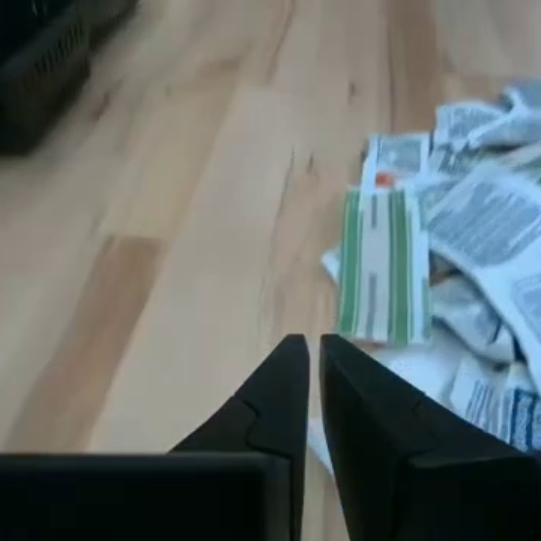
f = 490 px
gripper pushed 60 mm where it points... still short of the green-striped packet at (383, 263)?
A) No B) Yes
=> B)
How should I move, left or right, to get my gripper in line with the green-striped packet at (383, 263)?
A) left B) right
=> B)
